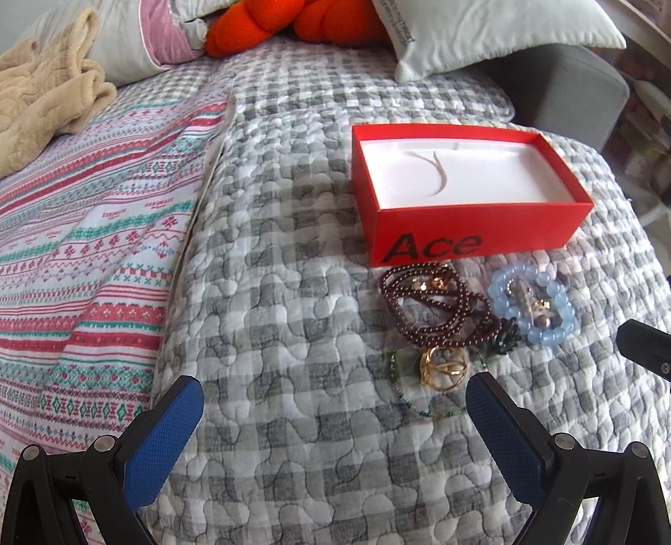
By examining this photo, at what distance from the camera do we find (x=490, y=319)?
0.609 feet

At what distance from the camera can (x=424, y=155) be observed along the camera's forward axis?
0.738ft

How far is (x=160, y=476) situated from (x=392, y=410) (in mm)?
129

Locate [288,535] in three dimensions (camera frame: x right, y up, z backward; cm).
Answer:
(-2.6, -13.8, -12.4)

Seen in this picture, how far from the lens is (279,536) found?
12.4 cm

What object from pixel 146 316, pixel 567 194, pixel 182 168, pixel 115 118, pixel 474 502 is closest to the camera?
pixel 474 502

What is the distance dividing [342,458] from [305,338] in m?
0.076

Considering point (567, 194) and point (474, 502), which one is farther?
point (567, 194)

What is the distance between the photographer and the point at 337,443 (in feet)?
0.501

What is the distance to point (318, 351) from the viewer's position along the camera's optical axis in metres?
0.183

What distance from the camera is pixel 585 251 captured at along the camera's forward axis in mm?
218

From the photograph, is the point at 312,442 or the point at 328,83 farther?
the point at 328,83

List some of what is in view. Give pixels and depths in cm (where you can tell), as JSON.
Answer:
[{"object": "pale blue bead bracelet", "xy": [530, 308]}, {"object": "open red box", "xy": [478, 228], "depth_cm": 18.7}, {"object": "dark maroon bead string", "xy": [436, 308]}, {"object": "thin green bead chain", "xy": [413, 402]}, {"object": "striped patterned blanket", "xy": [84, 251], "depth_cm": 29.4}]

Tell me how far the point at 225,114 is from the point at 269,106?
0.208 ft

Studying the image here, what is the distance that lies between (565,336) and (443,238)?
4.76 inches

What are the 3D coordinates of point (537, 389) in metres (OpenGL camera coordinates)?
(0.132, -0.071, -0.163)

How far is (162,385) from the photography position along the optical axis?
0.190 m

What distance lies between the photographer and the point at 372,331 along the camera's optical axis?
0.623ft
